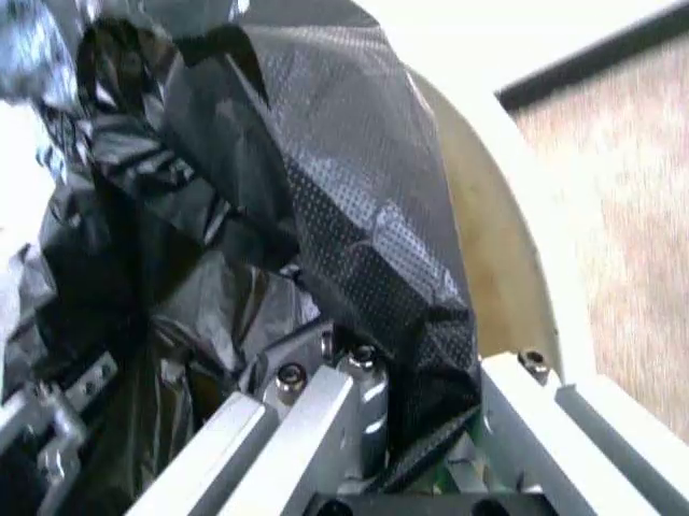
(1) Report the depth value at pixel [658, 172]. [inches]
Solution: 17.4
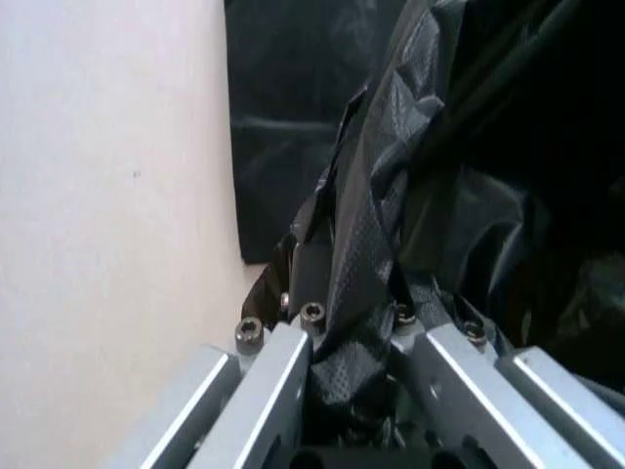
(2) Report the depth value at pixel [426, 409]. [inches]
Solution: 3.3
